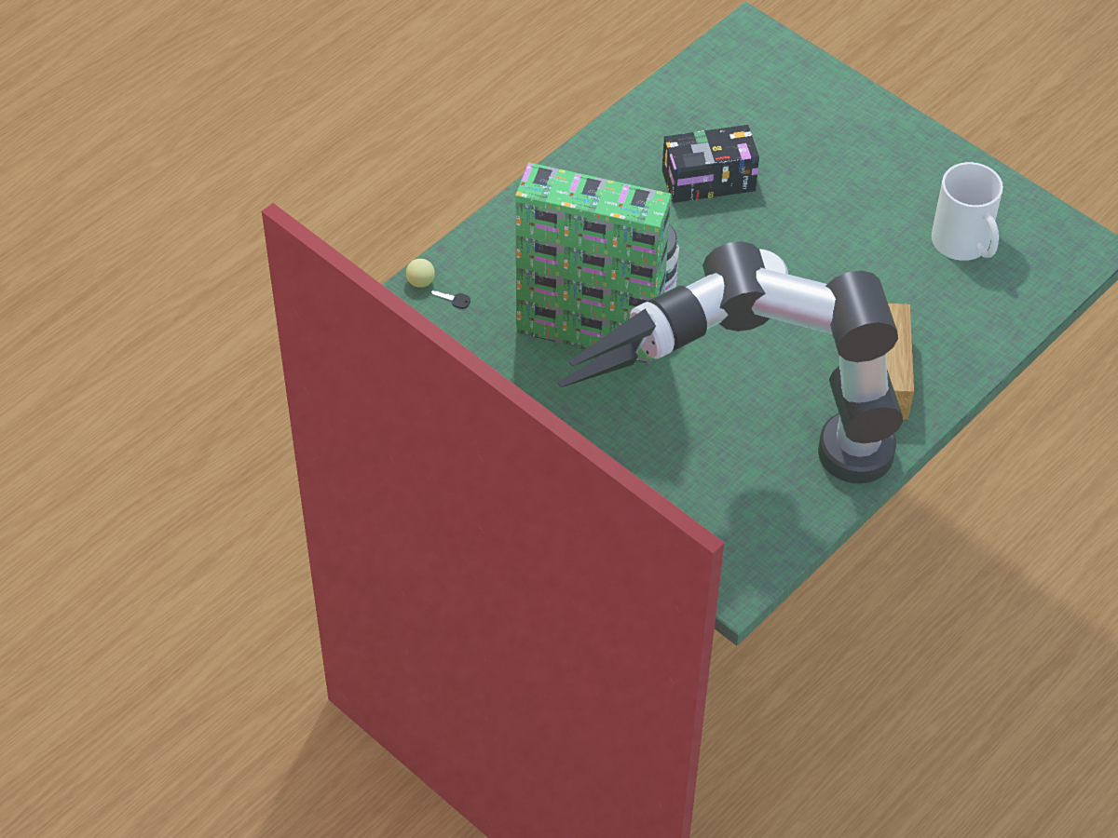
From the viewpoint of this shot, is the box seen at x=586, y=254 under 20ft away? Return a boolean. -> true
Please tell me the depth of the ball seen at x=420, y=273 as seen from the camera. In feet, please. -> 10.7
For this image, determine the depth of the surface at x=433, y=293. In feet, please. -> 10.8
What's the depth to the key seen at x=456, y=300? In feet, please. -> 10.7
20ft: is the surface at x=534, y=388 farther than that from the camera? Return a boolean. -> false
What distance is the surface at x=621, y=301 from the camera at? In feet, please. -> 10.2
